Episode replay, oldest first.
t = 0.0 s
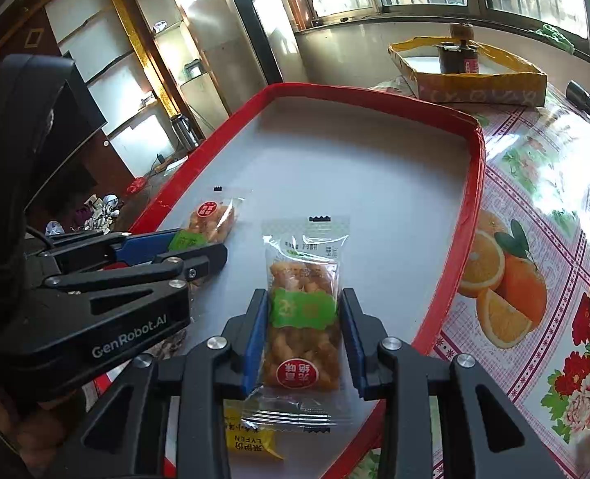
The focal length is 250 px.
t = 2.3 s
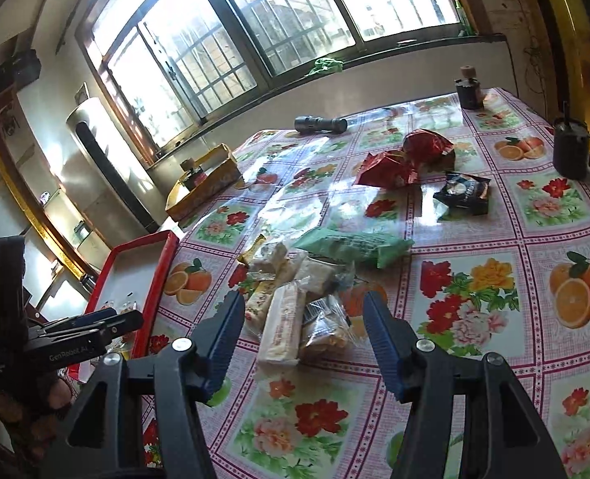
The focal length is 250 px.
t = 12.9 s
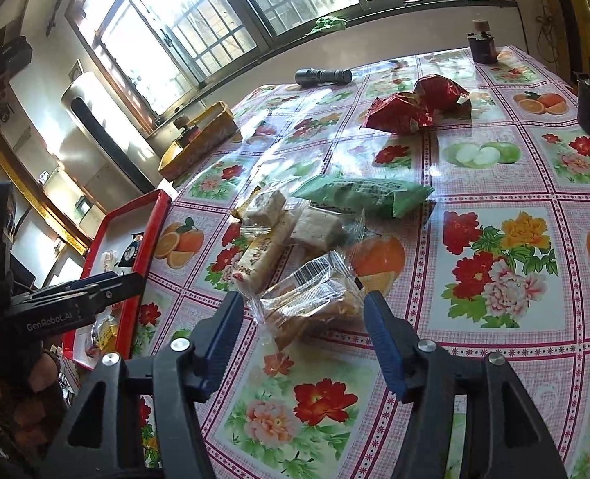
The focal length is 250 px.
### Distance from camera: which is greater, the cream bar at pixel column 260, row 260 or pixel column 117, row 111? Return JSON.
{"result": "pixel column 117, row 111"}

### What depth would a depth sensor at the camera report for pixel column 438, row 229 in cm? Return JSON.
{"result_cm": 17.1}

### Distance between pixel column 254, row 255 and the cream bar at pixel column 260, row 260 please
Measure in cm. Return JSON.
{"result_cm": 1.0}

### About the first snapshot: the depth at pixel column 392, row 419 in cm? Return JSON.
{"result_cm": 4.8}

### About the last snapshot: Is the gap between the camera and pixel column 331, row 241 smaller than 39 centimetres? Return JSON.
{"result": true}

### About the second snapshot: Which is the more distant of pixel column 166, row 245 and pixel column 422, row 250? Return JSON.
{"result": "pixel column 166, row 245"}

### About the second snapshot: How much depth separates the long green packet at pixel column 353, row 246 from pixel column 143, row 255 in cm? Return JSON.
{"result_cm": 18.2}

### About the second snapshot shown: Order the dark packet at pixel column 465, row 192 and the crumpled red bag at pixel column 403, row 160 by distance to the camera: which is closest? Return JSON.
{"result": "dark packet"}

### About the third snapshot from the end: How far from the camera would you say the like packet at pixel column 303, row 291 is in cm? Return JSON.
{"result_cm": 11.6}

